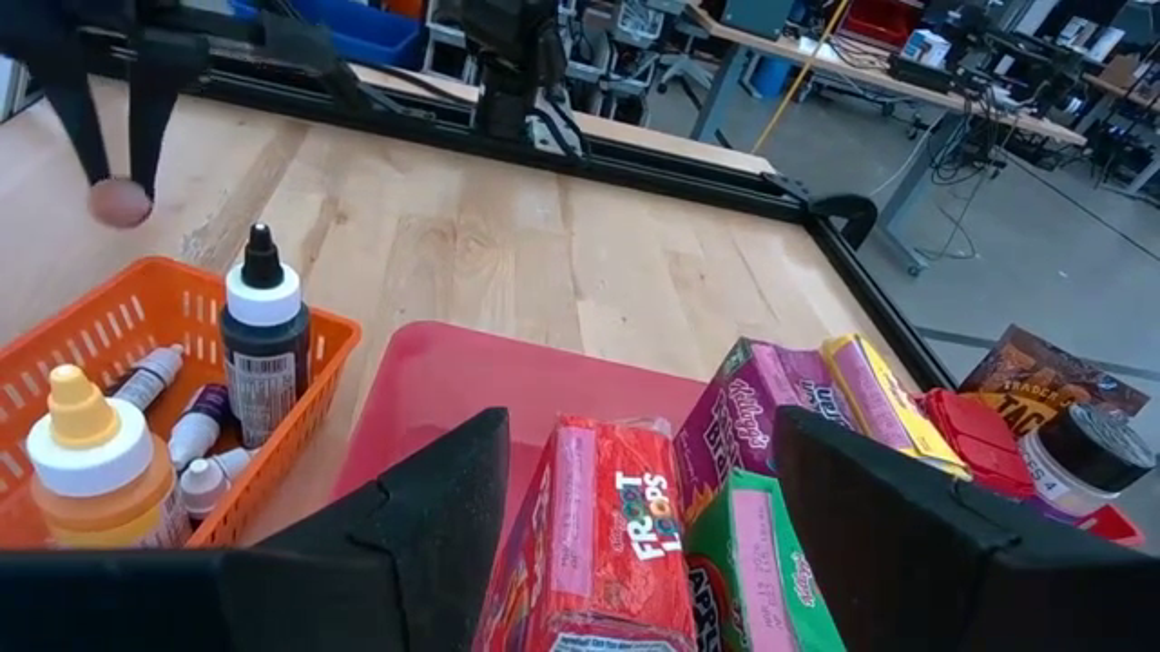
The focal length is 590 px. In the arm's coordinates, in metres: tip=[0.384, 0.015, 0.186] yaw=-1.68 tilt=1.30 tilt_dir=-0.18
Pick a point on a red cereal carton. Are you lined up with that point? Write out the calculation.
Red cereal carton: pixel (589, 585)
Where the gripper would land if lowered vertically: (559, 608)
Error right in the picture ≈ 0.008 m
Error up in the picture ≈ 0.007 m
Picture right, in the arm's axes = (cos(yaw), sin(yaw)) = (cos(-1.68), sin(-1.68)) = (-0.109, -0.994)
Picture up, in the arm's axes = (-sin(yaw), cos(yaw)) = (0.994, -0.109)
Move = error right · picture right + error up · picture up = 0.008 · (-0.109, -0.994) + 0.007 · (0.994, -0.109) = (0.006, -0.009) m
Goal = tip + move = (0.384, 0.015) + (0.006, -0.009) = (0.390, 0.006) m
Distance to move = √(0.006² + (-0.009)²) = 0.011 m
Lined up (within 0.02 m)? 0.011 < 0.02, so yes
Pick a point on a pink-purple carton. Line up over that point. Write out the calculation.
Pink-purple carton: pixel (771, 377)
Where the gripper would land if lowered vertically: (559, 608)
Error right in the picture ≈ 0.085 m
Error up in the picture ≈ 0.106 m
Picture right, in the arm's axes = (cos(yaw), sin(yaw)) = (cos(-1.68), sin(-1.68)) = (-0.109, -0.994)
Picture up, in the arm's axes = (-sin(yaw), cos(yaw)) = (0.994, -0.109)
Move = error right · picture right + error up · picture up = 0.085 · (-0.109, -0.994) + 0.106 · (0.994, -0.109) = (0.096, -0.096) m
Goal = tip + move = (0.384, 0.015) + (0.096, -0.096) = (0.480, -0.081) m
Distance to move = √(0.096² + (-0.096)²) = 0.136 m
Already lined up (within 0.02 m)? 0.136 ≥ 0.02, so no
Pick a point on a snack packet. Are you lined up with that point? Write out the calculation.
Snack packet: pixel (758, 604)
Where the gripper would land if lowered vertically: (559, 608)
Error right in the picture ≈ 0.058 m
Error up in the picture ≈ 0.010 m
Picture right, in the arm's axes = (cos(yaw), sin(yaw)) = (cos(-1.68), sin(-1.68)) = (-0.109, -0.994)
Picture up, in the arm's axes = (-sin(yaw), cos(yaw)) = (0.994, -0.109)
Move = error right · picture right + error up · picture up = 0.058 · (-0.109, -0.994) + 0.010 · (0.994, -0.109) = (0.004, -0.059) m
Goal = tip + move = (0.384, 0.015) + (0.004, -0.059) = (0.388, -0.044) m
Distance to move = √(0.004² + (-0.059)²) = 0.059 m
Lined up (within 0.02 m)? 0.059 ≥ 0.02, so no
